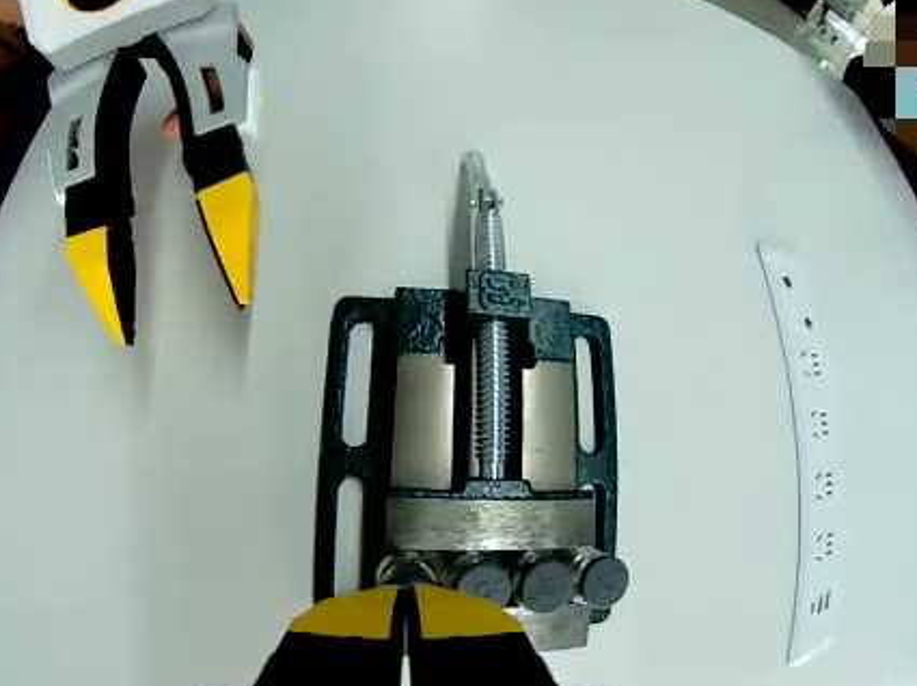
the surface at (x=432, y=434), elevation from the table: 1 inch.
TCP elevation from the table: 3 inches.
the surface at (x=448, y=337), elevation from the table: 1 inch.
